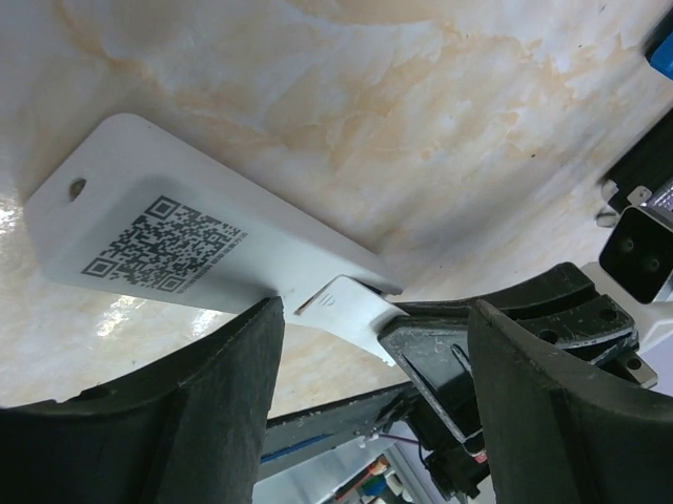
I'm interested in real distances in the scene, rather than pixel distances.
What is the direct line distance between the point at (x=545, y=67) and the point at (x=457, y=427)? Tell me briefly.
Roughly 0.164 meters.

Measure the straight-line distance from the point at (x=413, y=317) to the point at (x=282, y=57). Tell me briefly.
approx 0.120 meters

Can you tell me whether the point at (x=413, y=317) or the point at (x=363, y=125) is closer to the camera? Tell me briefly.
I'd say the point at (x=363, y=125).

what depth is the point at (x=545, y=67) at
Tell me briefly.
It's roughly 0.172 meters from the lens.

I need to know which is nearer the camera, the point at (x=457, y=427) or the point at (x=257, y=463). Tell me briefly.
Pretty sure it's the point at (x=257, y=463).

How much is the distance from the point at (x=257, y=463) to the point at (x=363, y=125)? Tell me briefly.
Roughly 0.103 meters.

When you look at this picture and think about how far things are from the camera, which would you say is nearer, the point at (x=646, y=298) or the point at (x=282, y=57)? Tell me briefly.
Pretty sure it's the point at (x=282, y=57).

